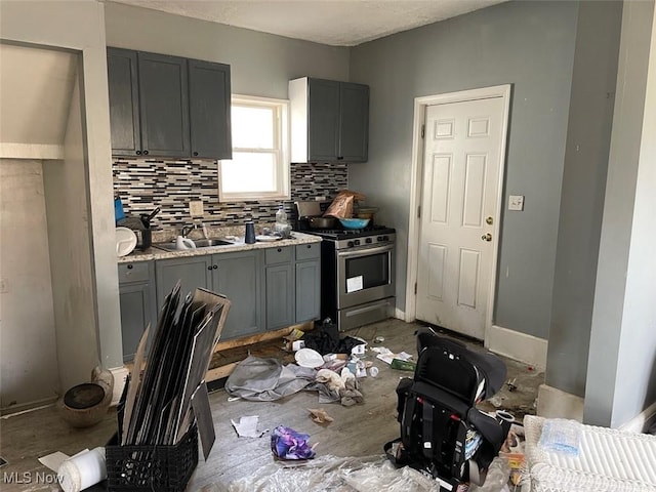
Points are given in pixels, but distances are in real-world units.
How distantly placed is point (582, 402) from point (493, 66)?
260cm

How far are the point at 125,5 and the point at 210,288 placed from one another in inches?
88.6

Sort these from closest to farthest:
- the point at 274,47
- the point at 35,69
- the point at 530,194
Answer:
the point at 35,69
the point at 530,194
the point at 274,47

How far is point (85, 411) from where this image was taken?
2688 millimetres

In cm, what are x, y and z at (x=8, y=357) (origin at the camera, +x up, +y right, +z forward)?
(-82, -236, 348)

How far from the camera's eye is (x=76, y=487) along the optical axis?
2.13 meters

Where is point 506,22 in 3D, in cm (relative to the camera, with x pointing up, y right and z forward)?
(173, 138, 365)

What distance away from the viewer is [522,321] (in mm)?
3770

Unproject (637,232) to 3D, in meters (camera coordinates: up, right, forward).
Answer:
(0.07, 1.48, 2.26)

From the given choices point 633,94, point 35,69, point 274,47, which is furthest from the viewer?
point 274,47

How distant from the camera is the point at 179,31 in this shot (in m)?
3.88

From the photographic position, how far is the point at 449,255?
430 cm

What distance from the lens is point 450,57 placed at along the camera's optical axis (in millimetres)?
4074

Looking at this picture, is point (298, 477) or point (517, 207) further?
point (517, 207)

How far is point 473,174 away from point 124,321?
2.98m

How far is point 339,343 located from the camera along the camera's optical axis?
393 cm

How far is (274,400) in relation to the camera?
10.2 feet

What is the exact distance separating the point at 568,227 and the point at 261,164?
9.63ft

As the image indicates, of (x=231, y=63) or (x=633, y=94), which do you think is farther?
(x=231, y=63)

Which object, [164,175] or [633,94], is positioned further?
[164,175]

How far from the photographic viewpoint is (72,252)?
3.19 metres

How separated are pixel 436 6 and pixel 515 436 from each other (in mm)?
3143

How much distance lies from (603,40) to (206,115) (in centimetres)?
274
